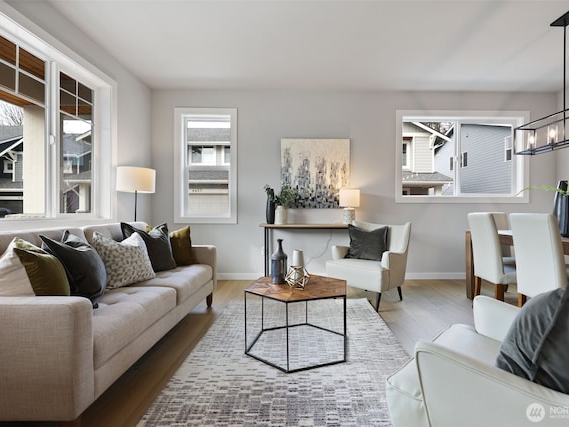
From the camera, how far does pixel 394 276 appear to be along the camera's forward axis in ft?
10.7

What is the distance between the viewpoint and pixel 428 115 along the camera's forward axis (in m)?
4.41

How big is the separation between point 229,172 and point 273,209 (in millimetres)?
827

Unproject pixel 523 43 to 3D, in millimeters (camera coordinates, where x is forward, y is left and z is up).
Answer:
(3062, -2284, 1624)

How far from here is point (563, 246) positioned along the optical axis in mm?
2323

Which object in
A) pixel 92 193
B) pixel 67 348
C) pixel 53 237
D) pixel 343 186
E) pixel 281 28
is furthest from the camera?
pixel 343 186

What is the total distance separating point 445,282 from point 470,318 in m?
1.45

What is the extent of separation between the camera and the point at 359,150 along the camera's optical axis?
4430 mm

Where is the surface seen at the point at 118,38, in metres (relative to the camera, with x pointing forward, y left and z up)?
(3.16, 1.55, 1.64)

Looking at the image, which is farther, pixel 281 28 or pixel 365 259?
pixel 365 259

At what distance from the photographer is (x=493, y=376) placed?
0.87 meters

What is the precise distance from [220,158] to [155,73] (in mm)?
1278

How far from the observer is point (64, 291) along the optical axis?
1.67 m

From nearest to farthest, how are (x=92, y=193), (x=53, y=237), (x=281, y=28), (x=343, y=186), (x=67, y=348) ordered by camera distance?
(x=67, y=348) → (x=53, y=237) → (x=281, y=28) → (x=92, y=193) → (x=343, y=186)

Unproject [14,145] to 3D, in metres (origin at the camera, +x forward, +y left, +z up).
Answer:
(2.49, 1.96, 0.50)

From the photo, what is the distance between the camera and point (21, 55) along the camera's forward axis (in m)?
2.56

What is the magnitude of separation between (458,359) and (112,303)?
1.85 meters

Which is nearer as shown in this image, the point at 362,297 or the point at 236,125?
the point at 362,297

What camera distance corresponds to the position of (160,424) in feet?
4.87

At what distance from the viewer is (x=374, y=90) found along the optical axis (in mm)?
4359

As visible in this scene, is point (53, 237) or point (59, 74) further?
point (59, 74)

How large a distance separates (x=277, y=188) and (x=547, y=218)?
119 inches

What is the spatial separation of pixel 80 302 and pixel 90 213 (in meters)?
2.35
